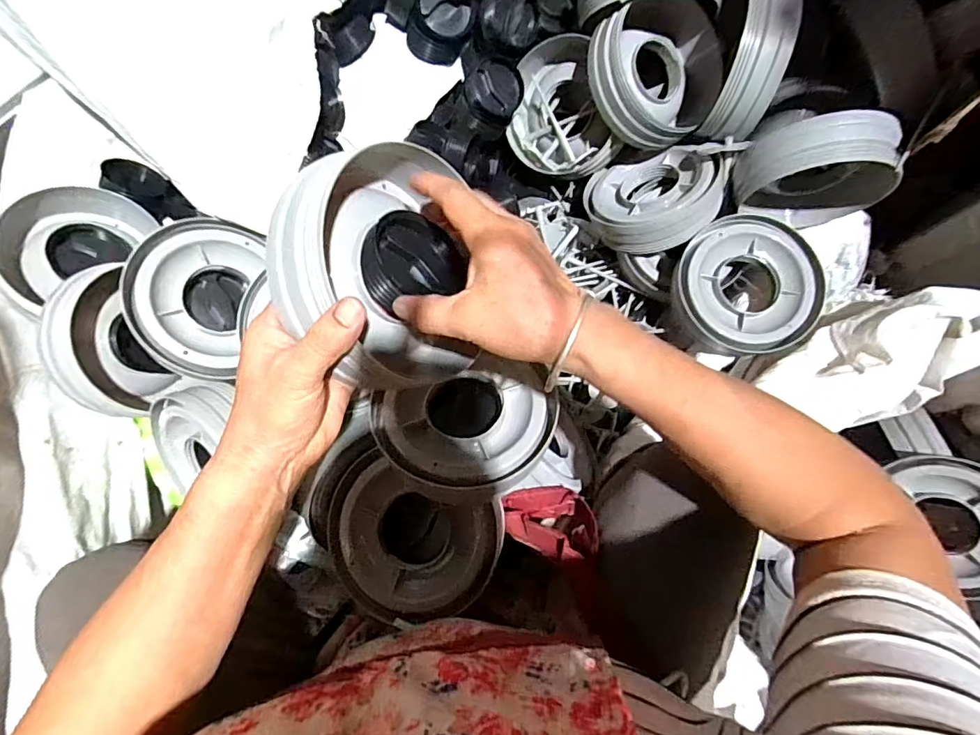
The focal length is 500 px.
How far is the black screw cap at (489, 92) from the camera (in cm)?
63.5
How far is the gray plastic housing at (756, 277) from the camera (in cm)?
60.7
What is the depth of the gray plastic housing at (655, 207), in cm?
62.7
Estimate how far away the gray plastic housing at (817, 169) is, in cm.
57.9
